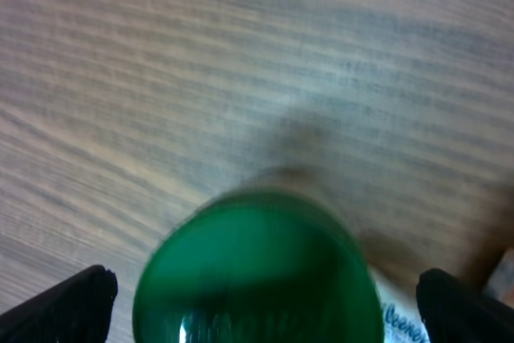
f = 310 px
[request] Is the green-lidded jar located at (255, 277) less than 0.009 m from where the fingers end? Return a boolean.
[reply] False
